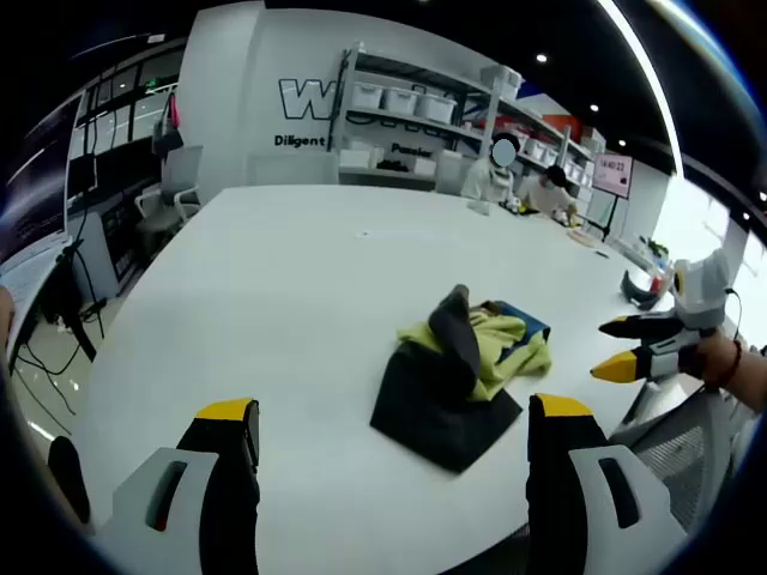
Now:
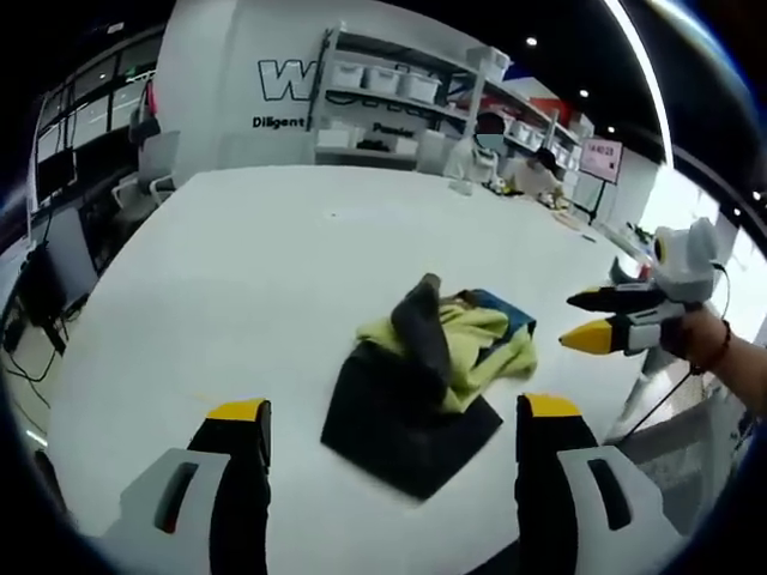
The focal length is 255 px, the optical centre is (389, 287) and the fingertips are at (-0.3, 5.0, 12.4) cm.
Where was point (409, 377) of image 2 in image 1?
[445, 370]
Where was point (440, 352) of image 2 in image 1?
[472, 349]
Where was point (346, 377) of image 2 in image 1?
[392, 371]
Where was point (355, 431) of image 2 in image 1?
[399, 416]
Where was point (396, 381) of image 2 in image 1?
[434, 373]
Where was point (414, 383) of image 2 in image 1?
[450, 374]
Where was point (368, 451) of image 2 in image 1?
[411, 431]
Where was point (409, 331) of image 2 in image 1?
[444, 332]
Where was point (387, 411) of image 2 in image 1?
[427, 398]
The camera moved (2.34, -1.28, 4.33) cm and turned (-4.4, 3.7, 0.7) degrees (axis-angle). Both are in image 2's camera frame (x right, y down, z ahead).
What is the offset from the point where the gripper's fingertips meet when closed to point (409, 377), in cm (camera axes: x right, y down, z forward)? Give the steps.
Match in image 1: (445, 370)
Lens distortion: small
With the camera's turn undone = (445, 370) rotated by (4.4, -3.7, -0.7) degrees = (428, 347)
Disparity in y = 347 - 377 = -30 px
Pixels from centre = 347 - 287 = 60 px
Depth = (focal length * move down - pixels from centre * move ahead) / disparity = (255 * (-1.28) - 60 * 4.33) / (-30) = (-326.4 - 259.8) / (-30) = -586.2 / (-30) = 19.5 cm
Right of the camera ~ 1.6 cm
Down from the camera ~ 7.3 cm
From the fingertips = (right, down, depth) - fingertips = (1.6, 7.3, 19.5) - (-0.3, 5.0, 12.4) = (1.9, 2.3, 7.1) cm
Between the fingers? no
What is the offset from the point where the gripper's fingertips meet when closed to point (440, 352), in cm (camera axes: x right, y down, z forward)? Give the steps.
Match in image 1: (472, 349)
Lens distortion: small
With the camera's turn undone = (472, 349) rotated by (4.4, -3.7, -0.7) degrees = (454, 327)
Disparity in y = 327 - 352 = -25 px
Pixels from centre = 327 - 287 = 40 px
Depth = (focal length * move down - pixels from centre * move ahead) / disparity = (255 * (-1.28) - 40 * 4.33) / (-25) = (-326.4 - 173.2) / (-25) = -499.6 / (-25) = 20.0 cm
Right of the camera ~ 4.1 cm
Down from the camera ~ 5.3 cm
From the fingertips = (right, down, depth) - fingertips = (4.1, 5.3, 20.0) - (-0.3, 5.0, 12.4) = (4.4, 0.3, 7.6) cm
Between the fingers? no
